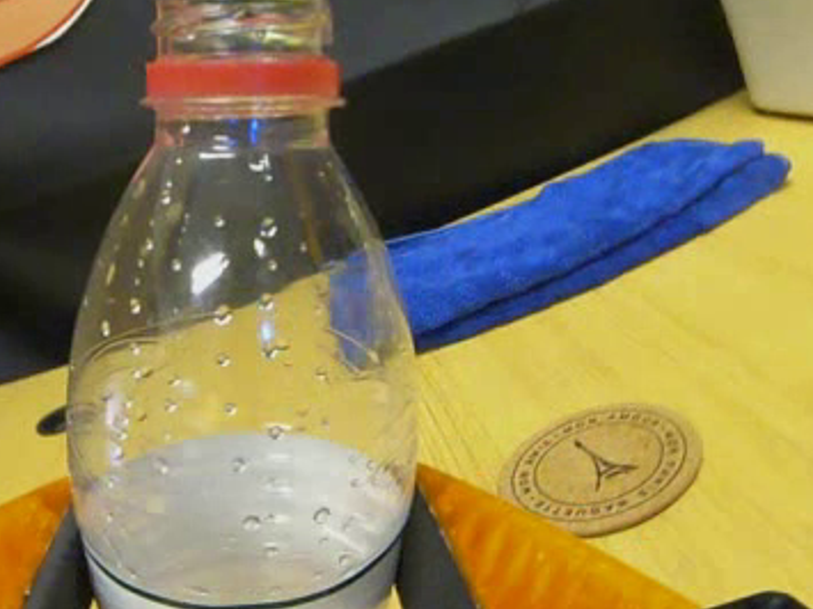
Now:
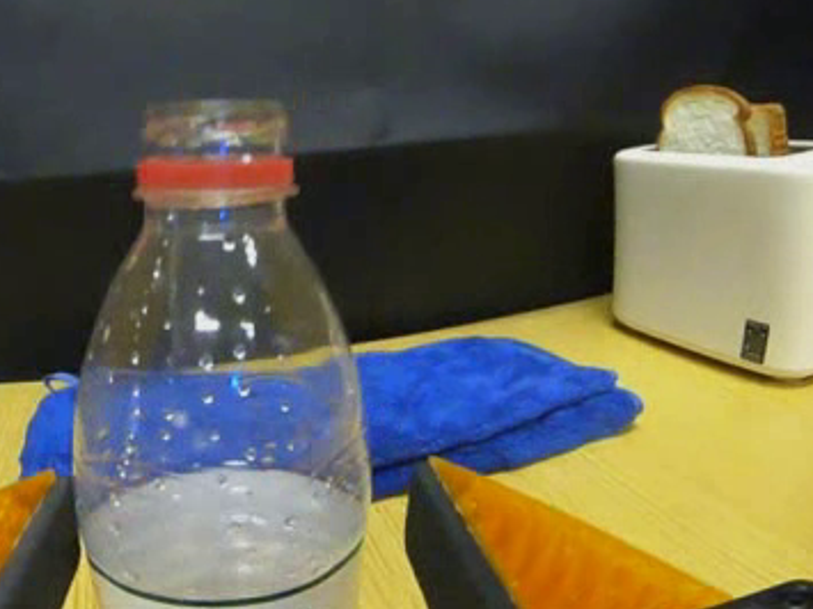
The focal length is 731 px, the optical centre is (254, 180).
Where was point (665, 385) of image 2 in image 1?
[804, 146]
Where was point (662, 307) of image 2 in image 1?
[786, 87]
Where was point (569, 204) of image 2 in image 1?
[689, 22]
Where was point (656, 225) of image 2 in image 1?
[760, 22]
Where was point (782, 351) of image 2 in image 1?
out of view
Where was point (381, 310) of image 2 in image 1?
[573, 145]
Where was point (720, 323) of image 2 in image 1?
out of view
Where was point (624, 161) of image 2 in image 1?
out of view
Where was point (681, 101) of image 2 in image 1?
out of view
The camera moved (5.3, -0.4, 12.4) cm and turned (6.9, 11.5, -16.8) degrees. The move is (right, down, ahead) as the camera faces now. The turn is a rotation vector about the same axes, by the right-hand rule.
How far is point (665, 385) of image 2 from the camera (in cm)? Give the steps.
In image 1: (804, 146)
Lens distortion: too large to triangulate
Depth by eye ≈ 37.8 cm
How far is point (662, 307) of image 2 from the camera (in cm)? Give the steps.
In image 1: (786, 87)
Lens distortion: too large to triangulate
Depth by eye ≈ 45.2 cm
